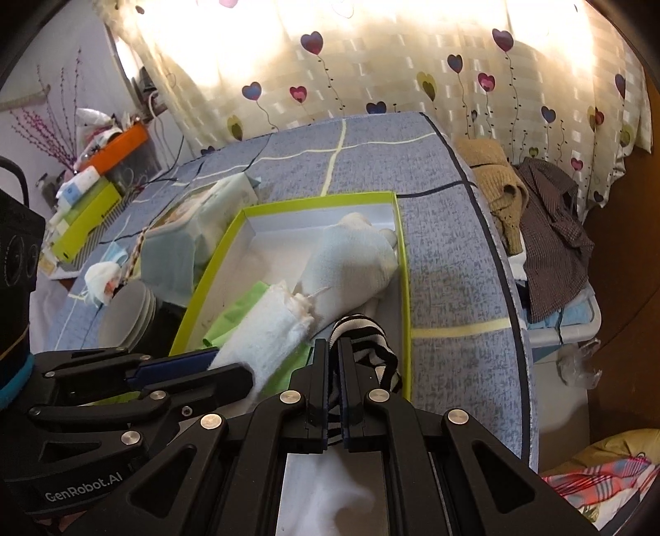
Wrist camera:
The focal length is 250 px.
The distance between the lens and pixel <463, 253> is 7 inches.
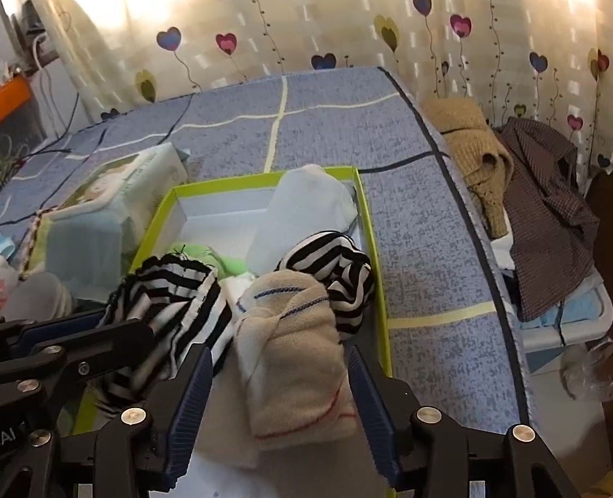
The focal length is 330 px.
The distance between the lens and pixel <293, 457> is 5 inches.
